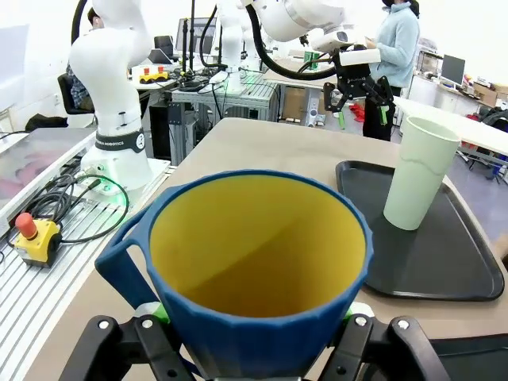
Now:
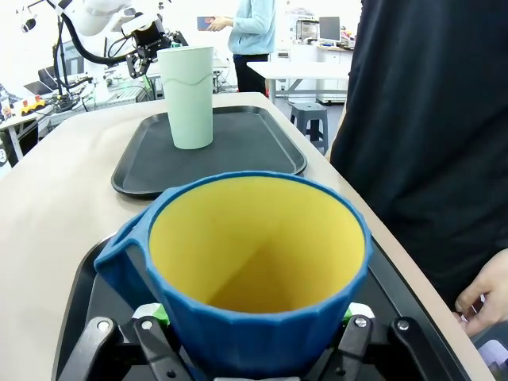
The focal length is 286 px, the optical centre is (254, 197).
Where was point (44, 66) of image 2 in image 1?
[163, 34]
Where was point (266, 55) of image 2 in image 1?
[400, 88]
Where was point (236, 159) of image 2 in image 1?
[448, 259]
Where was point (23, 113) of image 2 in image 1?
[142, 81]
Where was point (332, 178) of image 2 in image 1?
out of view
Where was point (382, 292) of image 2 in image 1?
out of view
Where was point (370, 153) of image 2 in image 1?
out of view
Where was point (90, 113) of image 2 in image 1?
[252, 122]
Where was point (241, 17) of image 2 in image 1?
[384, 43]
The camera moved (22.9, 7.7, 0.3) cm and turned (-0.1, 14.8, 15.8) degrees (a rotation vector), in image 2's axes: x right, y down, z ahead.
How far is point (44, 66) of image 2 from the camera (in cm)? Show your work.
In image 1: (163, 34)
Lens distortion: too large to triangulate
Depth ~ 282.4 cm
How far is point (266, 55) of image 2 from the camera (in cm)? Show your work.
In image 1: (400, 88)
Lens distortion: too large to triangulate
Depth ~ 185.0 cm
